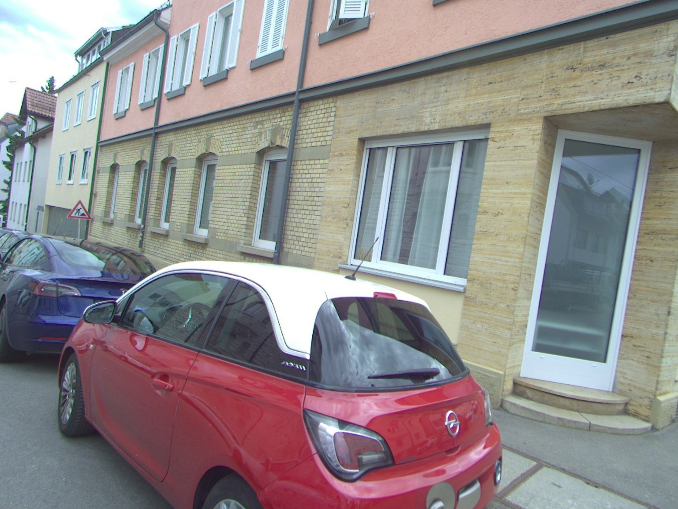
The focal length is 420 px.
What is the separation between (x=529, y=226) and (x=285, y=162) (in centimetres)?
528

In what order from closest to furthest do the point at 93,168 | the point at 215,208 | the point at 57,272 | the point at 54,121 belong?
the point at 57,272
the point at 215,208
the point at 93,168
the point at 54,121

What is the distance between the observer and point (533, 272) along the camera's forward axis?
15.7ft

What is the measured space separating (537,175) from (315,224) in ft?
12.4

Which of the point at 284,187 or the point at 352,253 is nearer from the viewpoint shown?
the point at 352,253

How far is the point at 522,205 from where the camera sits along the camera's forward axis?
4668 millimetres

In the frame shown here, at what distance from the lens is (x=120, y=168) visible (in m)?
15.4

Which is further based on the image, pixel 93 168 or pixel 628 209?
pixel 93 168

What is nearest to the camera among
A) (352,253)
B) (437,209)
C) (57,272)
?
(57,272)

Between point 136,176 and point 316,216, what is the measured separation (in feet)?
31.8

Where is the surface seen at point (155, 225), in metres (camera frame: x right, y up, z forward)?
(-5.47, 0.82, 12.73)

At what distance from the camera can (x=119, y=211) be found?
49.8 ft

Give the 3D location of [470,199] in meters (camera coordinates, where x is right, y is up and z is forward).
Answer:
(1.80, 0.72, 5.63)

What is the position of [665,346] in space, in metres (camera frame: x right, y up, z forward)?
(3.62, -0.98, 4.46)

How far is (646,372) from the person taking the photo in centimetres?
457

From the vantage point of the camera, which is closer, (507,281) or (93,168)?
(507,281)

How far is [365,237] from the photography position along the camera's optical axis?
6.99 m

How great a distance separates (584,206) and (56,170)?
26203mm

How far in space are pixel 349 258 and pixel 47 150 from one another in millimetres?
29284

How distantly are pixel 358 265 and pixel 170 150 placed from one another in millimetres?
7997

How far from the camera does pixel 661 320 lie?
4.52m

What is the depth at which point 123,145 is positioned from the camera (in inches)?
604

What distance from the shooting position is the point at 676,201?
4.53 metres
